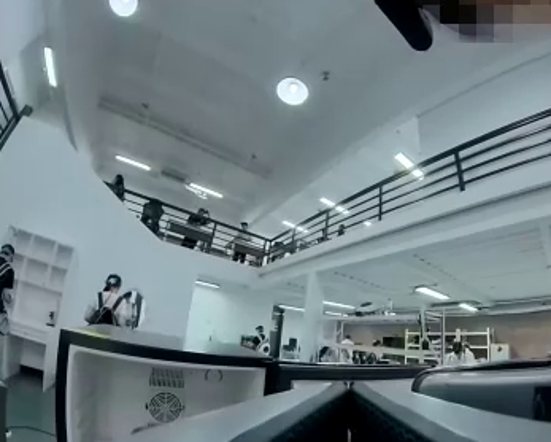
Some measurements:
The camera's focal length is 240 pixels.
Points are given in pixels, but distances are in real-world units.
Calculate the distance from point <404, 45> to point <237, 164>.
15.0ft.
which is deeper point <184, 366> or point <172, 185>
Point <172, 185>.
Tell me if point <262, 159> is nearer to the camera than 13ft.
No.
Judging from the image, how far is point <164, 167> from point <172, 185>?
1.8ft.
